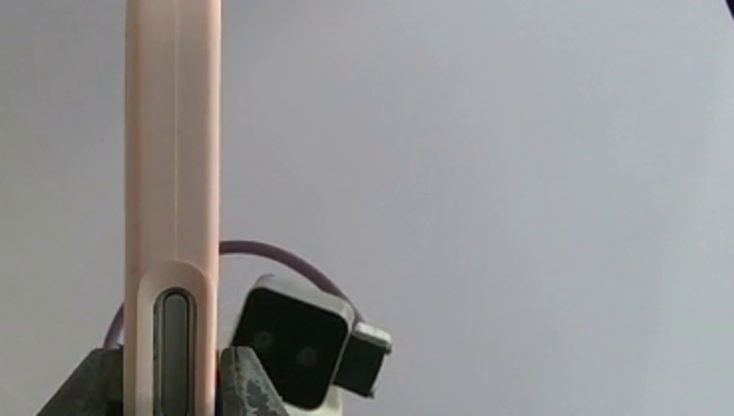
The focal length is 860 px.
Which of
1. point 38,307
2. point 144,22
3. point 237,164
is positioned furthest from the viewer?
point 237,164

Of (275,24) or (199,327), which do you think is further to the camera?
(275,24)

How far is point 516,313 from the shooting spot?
881 millimetres

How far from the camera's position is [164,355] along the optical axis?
9.7 cm

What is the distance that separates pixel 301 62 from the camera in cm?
87.4

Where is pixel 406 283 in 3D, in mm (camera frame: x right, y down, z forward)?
(35, 75, 862)

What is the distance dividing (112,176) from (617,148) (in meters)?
0.513

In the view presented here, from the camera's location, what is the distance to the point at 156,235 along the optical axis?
0.313 ft

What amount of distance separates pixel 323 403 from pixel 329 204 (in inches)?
21.14

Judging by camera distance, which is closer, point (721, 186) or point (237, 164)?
point (237, 164)

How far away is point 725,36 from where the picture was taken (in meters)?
0.970

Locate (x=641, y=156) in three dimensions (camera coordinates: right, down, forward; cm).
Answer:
(27.3, -5.2, 93.0)

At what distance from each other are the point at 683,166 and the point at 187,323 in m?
0.907

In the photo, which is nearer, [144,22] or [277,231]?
[144,22]

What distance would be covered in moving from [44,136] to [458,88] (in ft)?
1.381

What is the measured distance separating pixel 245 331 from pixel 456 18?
0.650 meters

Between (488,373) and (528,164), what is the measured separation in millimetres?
214

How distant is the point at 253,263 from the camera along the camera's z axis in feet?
2.737

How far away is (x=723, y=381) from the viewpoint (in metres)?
0.914

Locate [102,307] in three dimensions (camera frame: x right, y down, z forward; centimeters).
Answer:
(-25.7, 9.6, 79.7)

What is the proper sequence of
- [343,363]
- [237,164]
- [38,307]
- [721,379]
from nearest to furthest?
[343,363]
[38,307]
[237,164]
[721,379]

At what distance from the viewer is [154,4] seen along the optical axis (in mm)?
96

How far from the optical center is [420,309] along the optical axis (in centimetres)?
86.2
